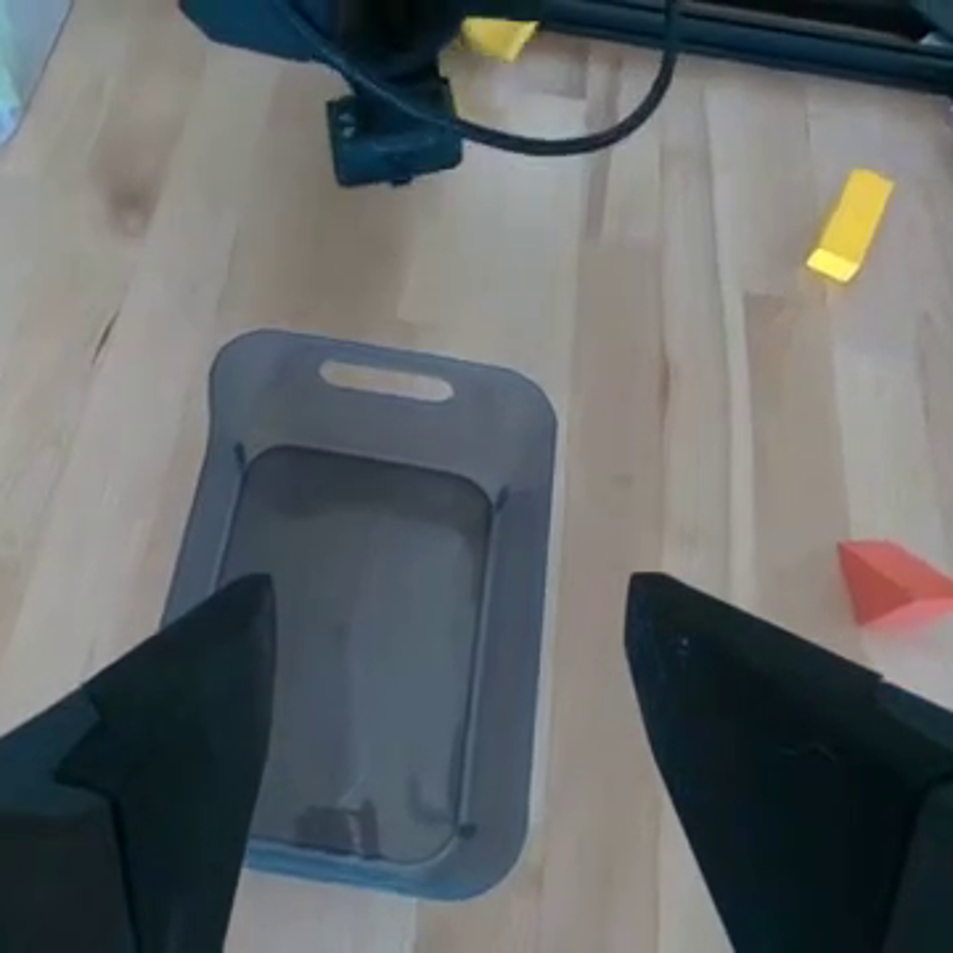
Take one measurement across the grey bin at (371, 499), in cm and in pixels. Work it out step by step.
True size ≈ 21.0 cm
Edges: (333, 880), (376, 347)
Size in pixels = √((376 - 333)² + (880 - 347)²) = 535 px
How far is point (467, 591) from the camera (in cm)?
39.3
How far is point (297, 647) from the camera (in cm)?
37.7
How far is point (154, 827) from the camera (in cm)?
6.2
